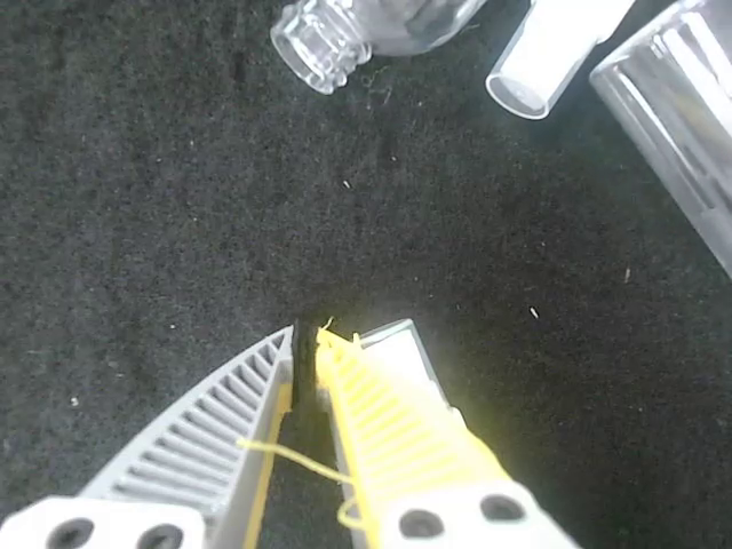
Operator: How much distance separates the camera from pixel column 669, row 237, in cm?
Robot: ~13.9 cm.
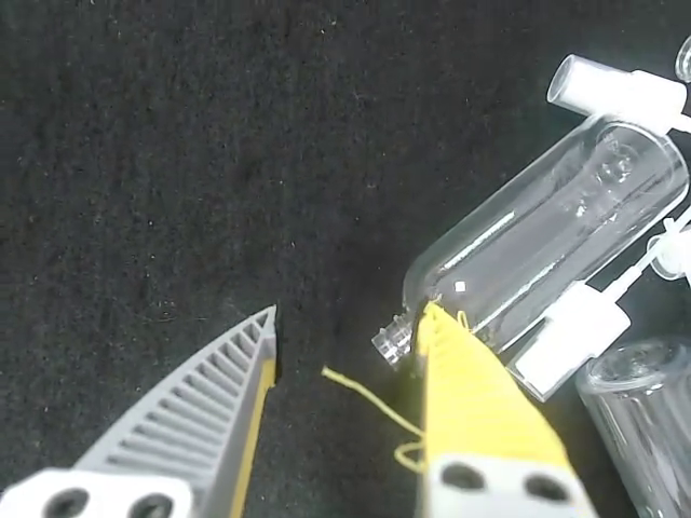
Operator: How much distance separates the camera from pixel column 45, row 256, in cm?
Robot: ~18.2 cm.
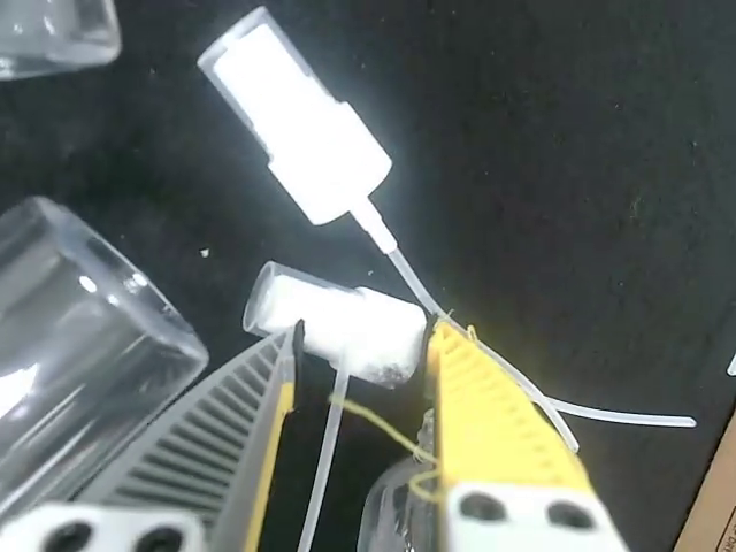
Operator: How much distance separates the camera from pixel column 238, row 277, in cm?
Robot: ~12.6 cm.
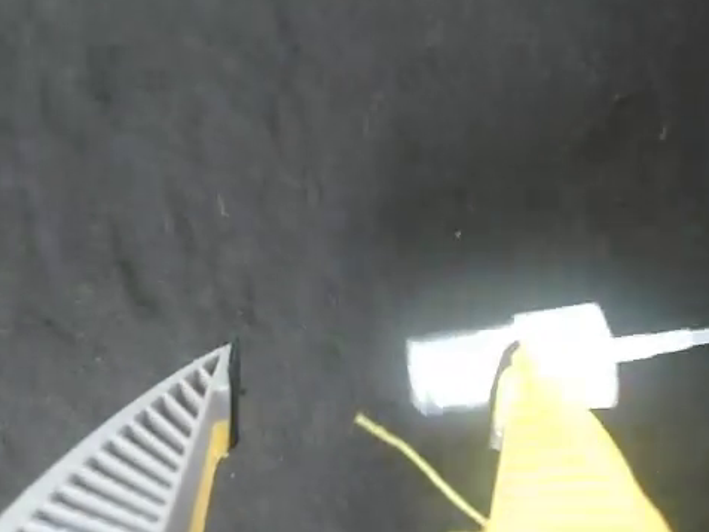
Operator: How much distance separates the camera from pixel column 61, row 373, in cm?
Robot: ~17.9 cm.
